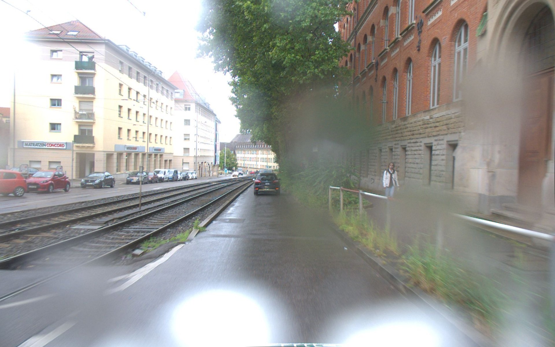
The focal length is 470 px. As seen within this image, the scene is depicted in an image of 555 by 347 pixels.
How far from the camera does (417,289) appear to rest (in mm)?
5923

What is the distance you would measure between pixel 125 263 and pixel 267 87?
28.7 metres

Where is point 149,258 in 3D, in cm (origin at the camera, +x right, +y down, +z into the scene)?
(-236, 148, 831)

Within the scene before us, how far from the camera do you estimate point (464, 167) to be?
1286 cm

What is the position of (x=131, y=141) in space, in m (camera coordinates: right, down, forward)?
(-21.48, -3.98, 66.79)

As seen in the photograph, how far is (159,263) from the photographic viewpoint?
25.6 feet

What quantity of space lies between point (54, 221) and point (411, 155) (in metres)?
15.8

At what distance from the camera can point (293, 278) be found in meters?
7.13

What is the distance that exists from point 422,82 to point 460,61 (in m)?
3.39

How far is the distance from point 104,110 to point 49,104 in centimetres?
625

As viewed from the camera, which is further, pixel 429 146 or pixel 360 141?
pixel 360 141

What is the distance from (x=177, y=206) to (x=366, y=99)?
723 inches

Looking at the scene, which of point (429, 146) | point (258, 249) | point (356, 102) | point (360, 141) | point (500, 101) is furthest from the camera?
point (356, 102)

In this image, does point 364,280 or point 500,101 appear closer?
point 364,280

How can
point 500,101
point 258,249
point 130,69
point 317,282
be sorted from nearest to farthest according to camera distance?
point 317,282
point 258,249
point 500,101
point 130,69

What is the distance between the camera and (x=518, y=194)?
470 inches

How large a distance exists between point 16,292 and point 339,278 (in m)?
4.46

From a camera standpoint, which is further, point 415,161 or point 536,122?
point 415,161

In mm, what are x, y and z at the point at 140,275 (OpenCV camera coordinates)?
(-2119, 1494, 6966)

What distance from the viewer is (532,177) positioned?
37.3ft

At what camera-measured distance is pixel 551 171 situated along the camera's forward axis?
926 cm

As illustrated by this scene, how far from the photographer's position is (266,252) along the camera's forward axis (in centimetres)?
903

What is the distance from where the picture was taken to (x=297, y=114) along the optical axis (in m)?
33.3
